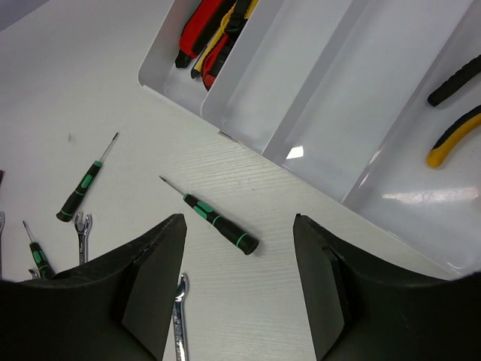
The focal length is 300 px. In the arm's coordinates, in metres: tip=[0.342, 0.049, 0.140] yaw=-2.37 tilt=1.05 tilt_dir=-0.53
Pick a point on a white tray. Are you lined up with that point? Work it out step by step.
White tray: pixel (323, 86)
Going straight down, the gripper lands at: (304, 219)
Error right in the picture ≈ 0.024 m
Error up in the picture ≈ 0.123 m
Picture right, in the arm's axes = (cos(yaw), sin(yaw)) = (cos(-2.37), sin(-2.37)) = (-0.717, -0.697)
Picture up, in the arm's axes = (-sin(yaw), cos(yaw)) = (0.697, -0.717)
Move = error right × picture right + error up × picture up = 0.024 × (-0.717, -0.697) + 0.123 × (0.697, -0.717) = (0.069, -0.105) m
New position = tip + move = (0.342, 0.049) + (0.069, -0.105) = (0.411, -0.056) m
Distance to move = √(0.069² + (-0.105)²) = 0.126 m
Lined up (within 0.02 m)? 0.126 ≥ 0.02, so no
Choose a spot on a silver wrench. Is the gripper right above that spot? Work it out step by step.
Silver wrench: pixel (179, 345)
Going straight down, the gripper lands at: (304, 219)
Error right in the picture ≈ -0.140 m
Error up in the picture ≈ -0.134 m
Picture right, in the arm's axes = (cos(yaw), sin(yaw)) = (cos(-2.37), sin(-2.37)) = (-0.717, -0.697)
Picture up, in the arm's axes = (-sin(yaw), cos(yaw)) = (0.697, -0.717)
Move = error right × picture right + error up × picture up = -0.140 × (-0.717, -0.697) + (-0.134) × (0.697, -0.717) = (0.007, 0.194) m
New position = tip + move = (0.342, 0.049) + (0.007, 0.194) = (0.349, 0.243) m
Distance to move = √(0.007² + 0.194²) = 0.194 m
Lined up (within 0.02 m)? 0.194 ≥ 0.02, so no
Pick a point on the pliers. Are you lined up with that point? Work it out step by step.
Pliers: pixel (470, 120)
Going straight down, the gripper lands at: (304, 219)
Error right in the picture ≈ 0.128 m
Error up in the picture ≈ 0.071 m
Picture right, in the arm's axes = (cos(yaw), sin(yaw)) = (cos(-2.37), sin(-2.37)) = (-0.717, -0.697)
Picture up, in the arm's axes = (-sin(yaw), cos(yaw)) = (0.697, -0.717)
Move = error right × picture right + error up × picture up = 0.128 × (-0.717, -0.697) + 0.071 × (0.697, -0.717) = (-0.042, -0.140) m
New position = tip + move = (0.342, 0.049) + (-0.042, -0.140) = (0.300, -0.091) m
Distance to move = √((-0.042)² + (-0.140)²) = 0.146 m
Lined up (within 0.02 m)? 0.146 ≥ 0.02, so no
